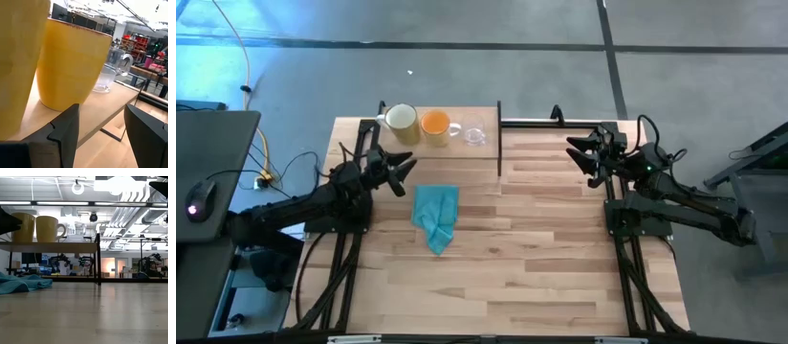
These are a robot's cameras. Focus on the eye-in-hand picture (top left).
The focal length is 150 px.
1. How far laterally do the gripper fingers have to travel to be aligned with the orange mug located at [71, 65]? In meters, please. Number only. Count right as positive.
-0.031
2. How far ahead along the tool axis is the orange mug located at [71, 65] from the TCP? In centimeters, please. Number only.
6.5
